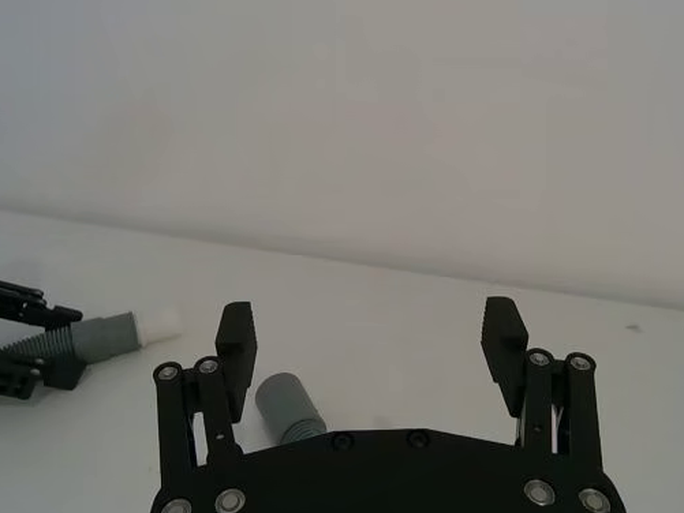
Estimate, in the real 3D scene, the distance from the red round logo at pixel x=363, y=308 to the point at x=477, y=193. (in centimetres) not in view
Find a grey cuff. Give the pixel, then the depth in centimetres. x=287, y=405, 27.2 centimeters
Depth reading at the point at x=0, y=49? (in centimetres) 46.3
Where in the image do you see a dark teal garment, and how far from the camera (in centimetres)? dark teal garment not visible
